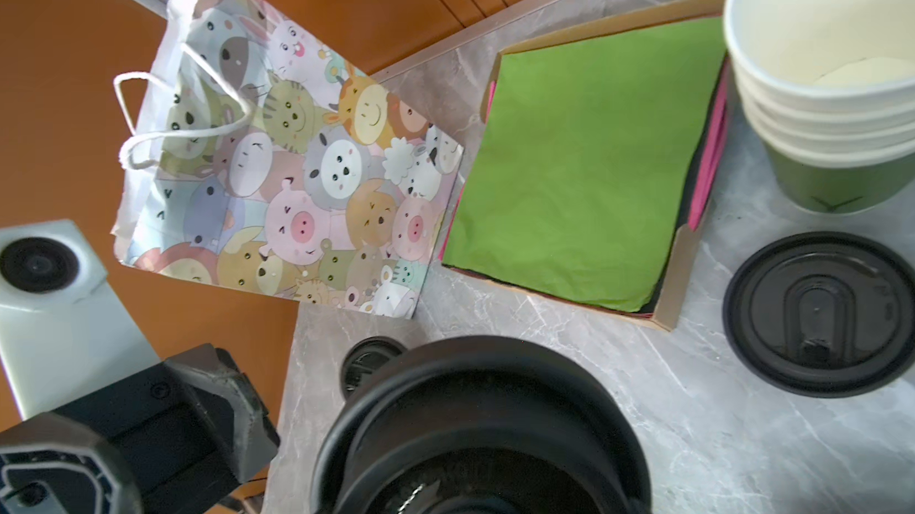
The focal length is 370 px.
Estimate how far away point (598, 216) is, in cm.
28.3
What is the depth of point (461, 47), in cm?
48.4
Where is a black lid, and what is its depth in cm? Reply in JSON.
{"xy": [824, 302], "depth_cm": 19.4}
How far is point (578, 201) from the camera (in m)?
0.294
